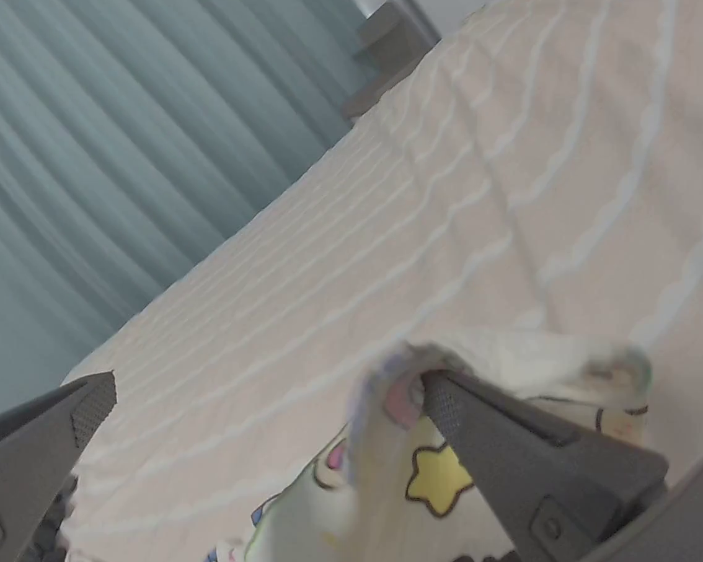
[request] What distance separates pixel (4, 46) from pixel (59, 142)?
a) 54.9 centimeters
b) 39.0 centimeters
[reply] a
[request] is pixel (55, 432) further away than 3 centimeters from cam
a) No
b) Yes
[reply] b
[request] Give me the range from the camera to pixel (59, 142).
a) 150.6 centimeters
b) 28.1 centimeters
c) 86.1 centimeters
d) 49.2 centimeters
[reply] c
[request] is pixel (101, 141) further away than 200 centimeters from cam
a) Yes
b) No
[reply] b
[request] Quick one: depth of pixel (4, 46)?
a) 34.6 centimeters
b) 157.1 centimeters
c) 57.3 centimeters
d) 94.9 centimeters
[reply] c
